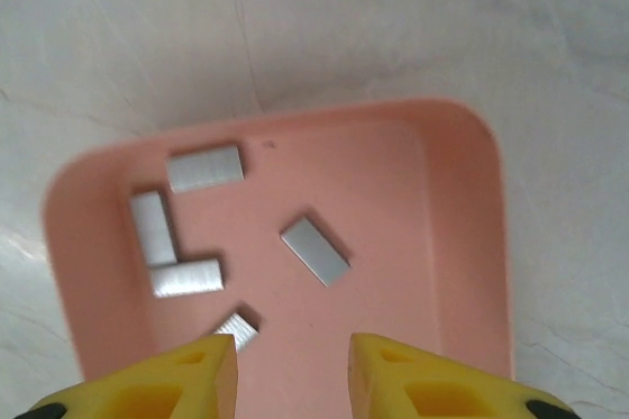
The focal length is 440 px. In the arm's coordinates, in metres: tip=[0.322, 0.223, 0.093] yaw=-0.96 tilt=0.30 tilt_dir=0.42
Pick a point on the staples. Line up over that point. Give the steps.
Staples: at (204, 166)
Spot straight below the gripper: (278, 249)
Offset right in the picture ~ -0.026 m
Offset up in the picture ~ 0.033 m
Picture right, in the arm's axes = (cos(yaw), sin(yaw)) = (cos(-0.96), sin(-0.96)) = (0.574, -0.819)
Picture up, in the arm's axes = (-sin(yaw), cos(yaw)) = (0.819, 0.574)
Move = offset right * picture right + offset up * picture up = -0.026 * (0.574, -0.819) + 0.033 * (0.819, 0.574) = (0.012, 0.040) m
New position = tip + move = (0.322, 0.223) + (0.012, 0.040) = (0.334, 0.263) m
Distance to move = sqrt(0.012**2 + 0.040**2) = 0.042 m
Already lined up (within 0.02 m)? 0.042 >= 0.02, so no
